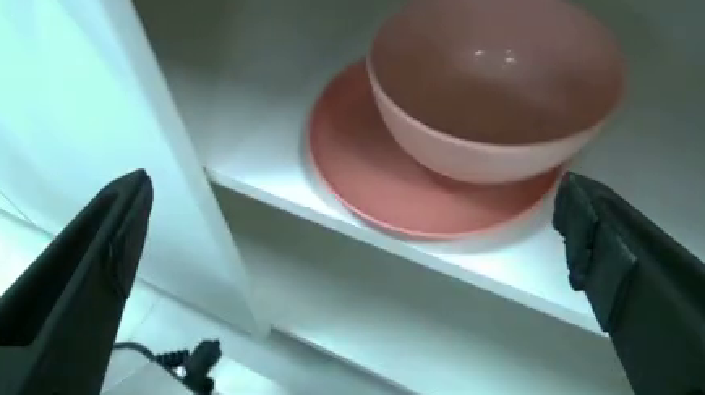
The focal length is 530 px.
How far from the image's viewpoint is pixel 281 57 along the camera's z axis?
1.312 ft

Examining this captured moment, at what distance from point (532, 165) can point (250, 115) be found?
195mm

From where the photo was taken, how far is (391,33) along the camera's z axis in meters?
0.30

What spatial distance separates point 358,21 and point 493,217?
198mm

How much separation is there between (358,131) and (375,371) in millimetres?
305

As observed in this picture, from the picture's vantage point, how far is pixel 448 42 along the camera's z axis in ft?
1.08

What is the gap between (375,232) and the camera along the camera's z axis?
0.31m

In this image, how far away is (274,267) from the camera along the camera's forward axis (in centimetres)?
61.4

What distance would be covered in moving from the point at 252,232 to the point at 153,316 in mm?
213

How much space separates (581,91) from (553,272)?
10.3cm

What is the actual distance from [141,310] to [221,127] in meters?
0.46

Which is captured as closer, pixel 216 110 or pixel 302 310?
pixel 216 110

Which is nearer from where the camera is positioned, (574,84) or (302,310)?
(574,84)

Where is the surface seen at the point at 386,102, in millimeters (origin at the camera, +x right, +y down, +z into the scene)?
(17, -48, 271)

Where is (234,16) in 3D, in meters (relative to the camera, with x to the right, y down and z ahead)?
(-0.098, -0.149, 0.435)

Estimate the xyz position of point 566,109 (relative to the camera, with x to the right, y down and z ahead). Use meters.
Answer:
(0.122, -0.050, 0.311)

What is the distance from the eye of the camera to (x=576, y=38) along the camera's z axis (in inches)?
12.10

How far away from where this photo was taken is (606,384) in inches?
20.23

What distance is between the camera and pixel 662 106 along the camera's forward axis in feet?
1.13

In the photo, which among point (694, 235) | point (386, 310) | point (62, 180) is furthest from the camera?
point (386, 310)

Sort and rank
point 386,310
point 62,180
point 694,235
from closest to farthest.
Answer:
point 694,235, point 62,180, point 386,310

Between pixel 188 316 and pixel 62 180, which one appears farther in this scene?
pixel 188 316

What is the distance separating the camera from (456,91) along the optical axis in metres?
0.34
